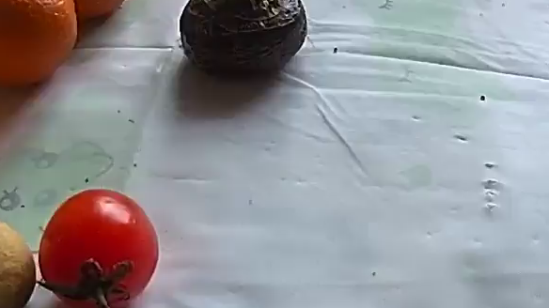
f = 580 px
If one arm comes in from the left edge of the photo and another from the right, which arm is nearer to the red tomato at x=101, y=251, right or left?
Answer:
left
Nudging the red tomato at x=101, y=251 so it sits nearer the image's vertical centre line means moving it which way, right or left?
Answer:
right
